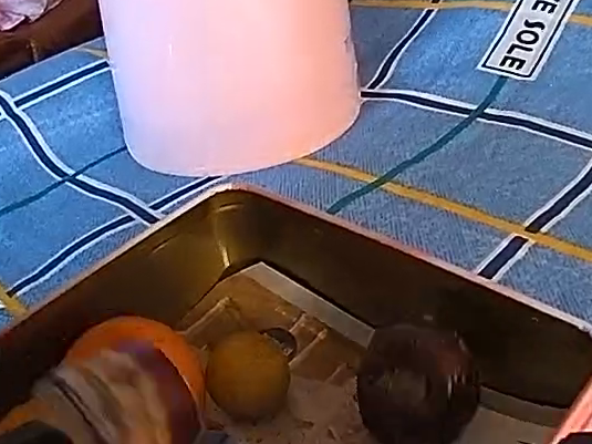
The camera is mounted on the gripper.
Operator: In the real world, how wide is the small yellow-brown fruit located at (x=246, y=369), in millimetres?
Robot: Around 25 mm.
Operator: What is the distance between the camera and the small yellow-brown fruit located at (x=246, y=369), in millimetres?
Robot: Around 201 mm.
